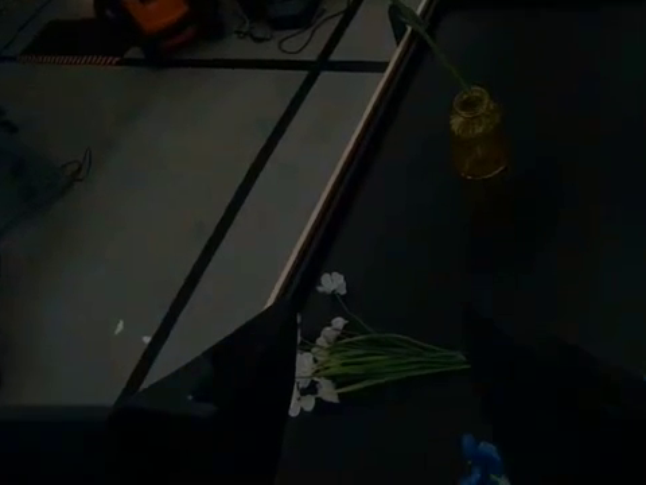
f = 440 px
How far off is pixel (590, 179) from whoever took this picture?
~0.4 metres

Can you tell how far pixel (186, 177) is from the camera?
~2.1 metres

Estimate how far from the lens pixel (450, 336) is.
~0.4 metres

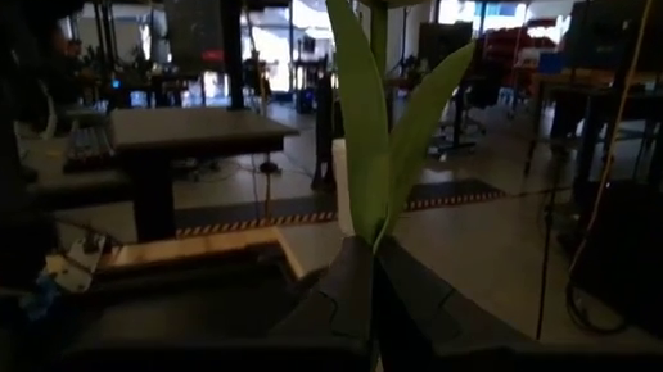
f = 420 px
How far off is pixel (455, 37) from whoever took this picture?
~4.4 metres

Can you tell how far pixel (315, 35) is from the camera?
~5.1 metres

Estimate how far from the lens pixel (499, 198) is.
~3.5 metres

